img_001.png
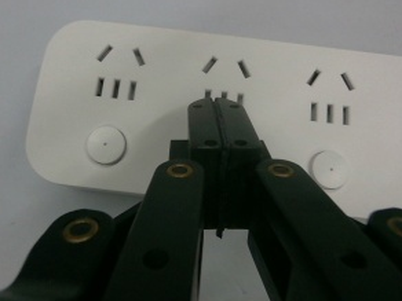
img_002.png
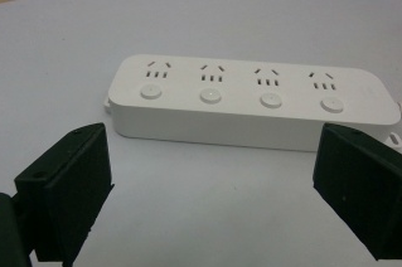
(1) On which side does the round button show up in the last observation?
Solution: Right
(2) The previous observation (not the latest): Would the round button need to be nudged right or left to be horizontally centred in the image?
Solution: Right
